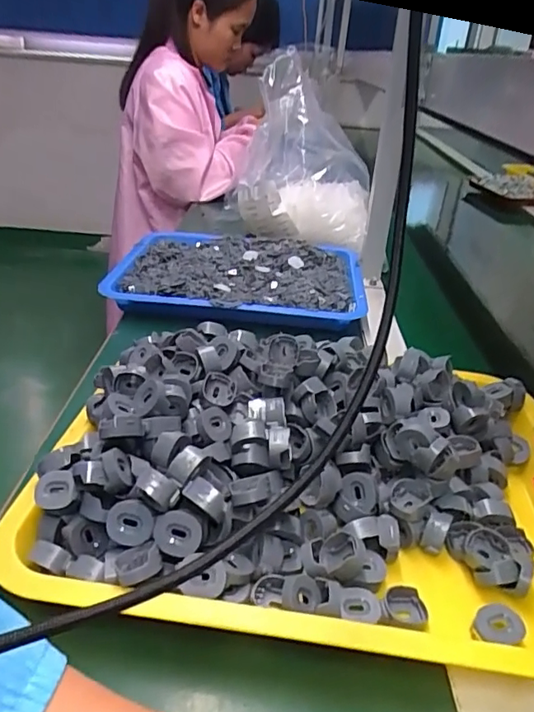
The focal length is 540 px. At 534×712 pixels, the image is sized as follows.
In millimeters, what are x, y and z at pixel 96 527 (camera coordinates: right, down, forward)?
(-105, 106, 333)

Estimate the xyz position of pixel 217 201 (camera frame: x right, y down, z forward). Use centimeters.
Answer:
(-10.4, -32.4, 113.5)

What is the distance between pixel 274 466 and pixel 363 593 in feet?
0.315

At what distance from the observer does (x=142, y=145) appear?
3.786 ft

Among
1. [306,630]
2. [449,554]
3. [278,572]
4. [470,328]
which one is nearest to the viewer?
[306,630]

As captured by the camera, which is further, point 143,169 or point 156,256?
point 143,169

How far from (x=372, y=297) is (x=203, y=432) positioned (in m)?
0.489

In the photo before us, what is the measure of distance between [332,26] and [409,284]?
944mm

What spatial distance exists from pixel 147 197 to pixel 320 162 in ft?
1.580

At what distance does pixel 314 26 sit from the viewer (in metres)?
1.787

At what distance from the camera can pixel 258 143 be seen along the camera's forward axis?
91.1 centimetres

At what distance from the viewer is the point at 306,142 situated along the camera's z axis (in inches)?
35.67

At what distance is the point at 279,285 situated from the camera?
0.697 metres

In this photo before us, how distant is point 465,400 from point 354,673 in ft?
0.730

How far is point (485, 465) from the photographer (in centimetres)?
41.8

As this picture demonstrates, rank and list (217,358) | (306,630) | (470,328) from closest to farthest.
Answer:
(306,630) → (217,358) → (470,328)

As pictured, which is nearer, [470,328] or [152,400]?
[152,400]

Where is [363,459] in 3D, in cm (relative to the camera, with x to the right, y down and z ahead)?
(6.7, 7.2, 37.8)

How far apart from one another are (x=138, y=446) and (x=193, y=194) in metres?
0.870

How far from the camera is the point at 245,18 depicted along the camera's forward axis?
3.556 feet

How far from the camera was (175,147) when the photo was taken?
3.710 feet

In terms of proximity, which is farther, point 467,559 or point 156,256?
point 156,256

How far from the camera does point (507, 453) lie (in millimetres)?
447
